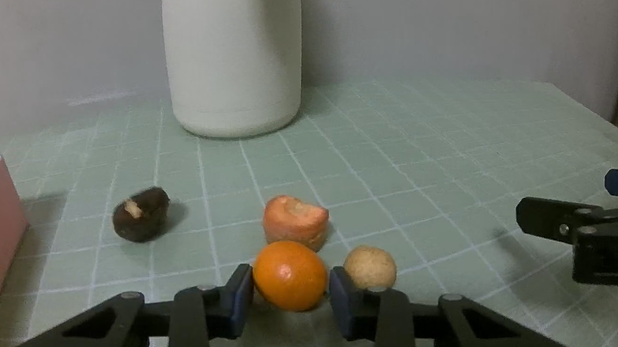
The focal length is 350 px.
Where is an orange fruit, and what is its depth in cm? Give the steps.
Location: (290, 276)
Endpoints: (256, 258), (323, 292)
Apparent size = sqrt((323 - 256)^2 + (292 - 258)^2) = 75 px
Real size ≈ 3.2 cm
Depth = focal length * real size / apparent size = 350 * 3.2 / 75 = 14.9 cm
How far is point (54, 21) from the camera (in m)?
0.314
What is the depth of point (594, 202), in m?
0.218
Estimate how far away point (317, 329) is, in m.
0.147
